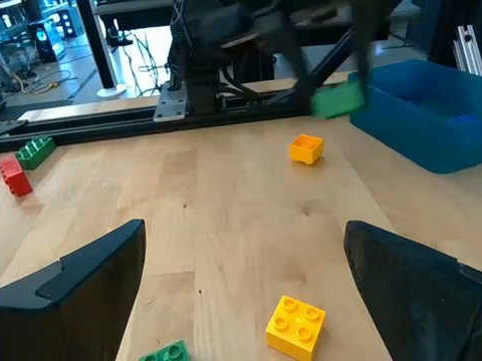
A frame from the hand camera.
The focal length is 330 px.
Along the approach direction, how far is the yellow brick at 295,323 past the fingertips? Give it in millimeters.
76 mm along the approach axis.

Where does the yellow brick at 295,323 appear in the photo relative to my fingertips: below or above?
In the photo, the yellow brick at 295,323 is below the fingertips.

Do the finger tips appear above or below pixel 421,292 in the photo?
The finger tips appear above pixel 421,292 in the photo.

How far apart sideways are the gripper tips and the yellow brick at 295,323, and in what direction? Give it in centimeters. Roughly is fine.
4 cm to the right, roughly.

